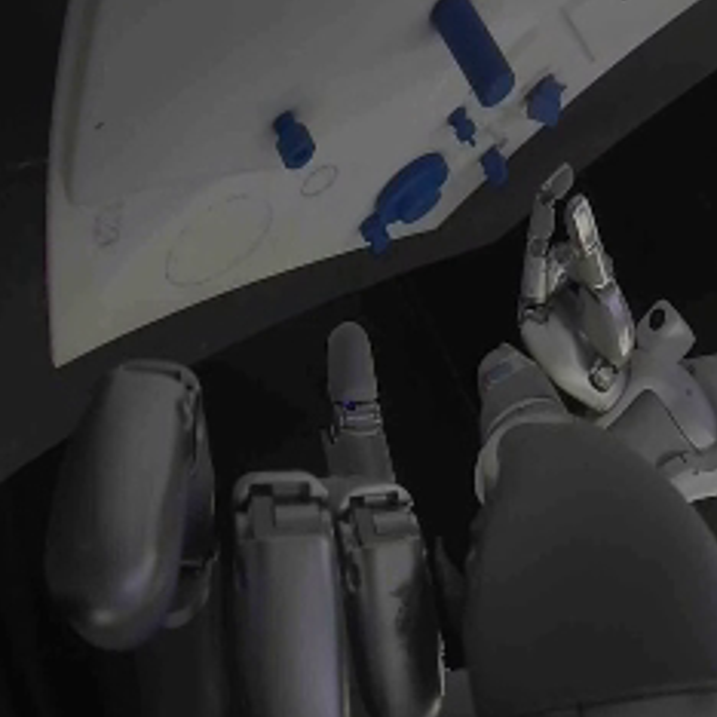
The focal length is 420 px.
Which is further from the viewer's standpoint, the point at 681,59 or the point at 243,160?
the point at 681,59

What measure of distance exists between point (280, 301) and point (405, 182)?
14.8 cm

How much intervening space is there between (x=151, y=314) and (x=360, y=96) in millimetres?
147

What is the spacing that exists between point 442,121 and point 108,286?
8.10 inches

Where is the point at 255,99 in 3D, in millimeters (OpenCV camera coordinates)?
(-37, -71, 133)

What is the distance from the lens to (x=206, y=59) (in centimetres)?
10.7

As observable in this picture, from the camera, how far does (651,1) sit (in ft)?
0.666

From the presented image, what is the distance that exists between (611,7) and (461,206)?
0.271 meters

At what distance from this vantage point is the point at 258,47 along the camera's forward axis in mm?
114

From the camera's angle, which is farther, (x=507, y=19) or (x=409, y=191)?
(x=409, y=191)

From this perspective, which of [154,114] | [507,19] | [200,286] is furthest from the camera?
[200,286]

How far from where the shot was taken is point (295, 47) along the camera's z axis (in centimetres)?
12.3

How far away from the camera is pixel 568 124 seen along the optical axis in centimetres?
39.5

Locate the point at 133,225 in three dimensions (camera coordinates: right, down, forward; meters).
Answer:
(-0.096, -0.047, 0.162)

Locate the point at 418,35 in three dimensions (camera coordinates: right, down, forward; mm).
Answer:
(19, -104, 148)

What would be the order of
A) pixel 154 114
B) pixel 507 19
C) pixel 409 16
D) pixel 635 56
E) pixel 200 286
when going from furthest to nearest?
pixel 635 56 → pixel 200 286 → pixel 507 19 → pixel 409 16 → pixel 154 114

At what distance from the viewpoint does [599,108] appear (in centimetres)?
39.9

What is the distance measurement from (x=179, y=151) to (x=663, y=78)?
22.23 inches

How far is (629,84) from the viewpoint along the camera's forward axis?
366 millimetres

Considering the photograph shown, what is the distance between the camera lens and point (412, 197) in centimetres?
29.3

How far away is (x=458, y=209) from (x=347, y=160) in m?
0.270

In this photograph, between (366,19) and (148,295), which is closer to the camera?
(366,19)

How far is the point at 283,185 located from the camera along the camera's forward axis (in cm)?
21.4
